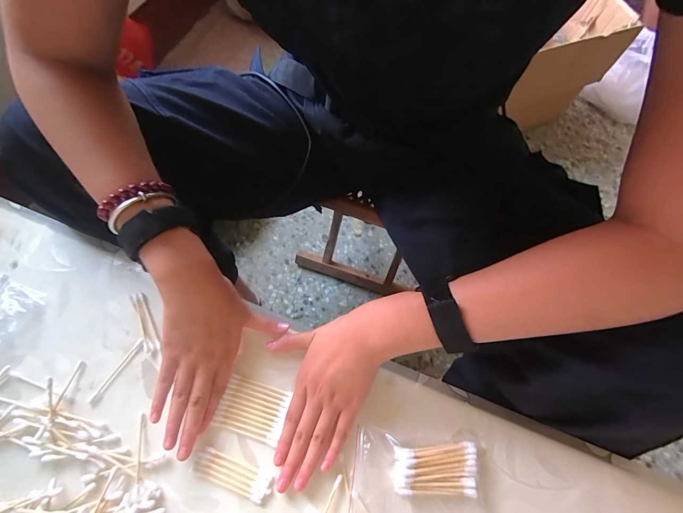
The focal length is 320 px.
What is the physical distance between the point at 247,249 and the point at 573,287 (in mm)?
720

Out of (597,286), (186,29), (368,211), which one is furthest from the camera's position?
(186,29)

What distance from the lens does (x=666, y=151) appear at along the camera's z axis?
17.6 cm

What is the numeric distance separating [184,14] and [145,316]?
110.0cm

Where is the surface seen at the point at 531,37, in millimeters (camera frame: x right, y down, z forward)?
(116, -134, 194)

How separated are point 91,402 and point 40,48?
301mm

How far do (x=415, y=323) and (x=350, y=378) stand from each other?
0.081 metres

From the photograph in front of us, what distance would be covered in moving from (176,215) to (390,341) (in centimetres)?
21.5

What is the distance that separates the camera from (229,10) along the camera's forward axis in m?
1.088

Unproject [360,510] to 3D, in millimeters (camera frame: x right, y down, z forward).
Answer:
(17, 218, 273)

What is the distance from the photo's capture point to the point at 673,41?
0.537 ft

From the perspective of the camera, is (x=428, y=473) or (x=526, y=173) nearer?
(x=428, y=473)

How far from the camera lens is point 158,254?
26.0 cm

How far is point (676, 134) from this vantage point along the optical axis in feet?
0.558

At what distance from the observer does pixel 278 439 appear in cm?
29.4

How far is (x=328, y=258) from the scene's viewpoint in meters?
0.771

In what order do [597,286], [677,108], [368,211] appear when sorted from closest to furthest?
[677,108] → [597,286] → [368,211]

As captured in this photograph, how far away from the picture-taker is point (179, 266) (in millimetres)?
268

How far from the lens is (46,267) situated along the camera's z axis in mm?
350

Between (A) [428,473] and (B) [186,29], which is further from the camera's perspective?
(B) [186,29]

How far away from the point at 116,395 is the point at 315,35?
1.192 feet

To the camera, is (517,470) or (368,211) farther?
(368,211)

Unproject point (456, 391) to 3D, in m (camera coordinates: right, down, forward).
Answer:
(0.116, 0.136, 0.321)
